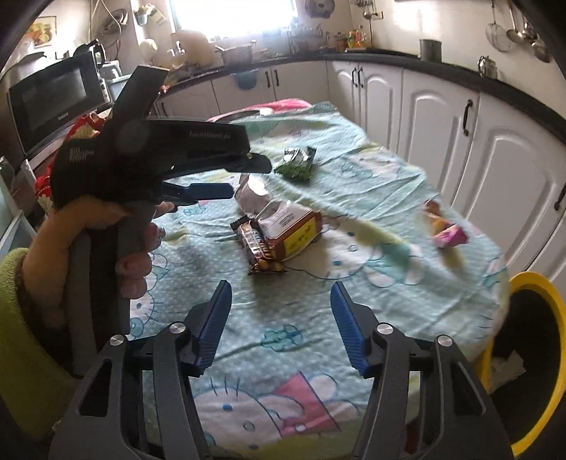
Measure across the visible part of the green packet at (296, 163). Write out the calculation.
Physical size ~ 4.4 cm
Endpoints: (281, 161), (312, 166)
Size in the image = sqrt((312 - 281)**2 + (166 - 161)**2) = 31 px
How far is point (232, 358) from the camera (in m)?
0.14
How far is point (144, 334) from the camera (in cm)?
15.3
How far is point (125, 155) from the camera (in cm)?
8.9
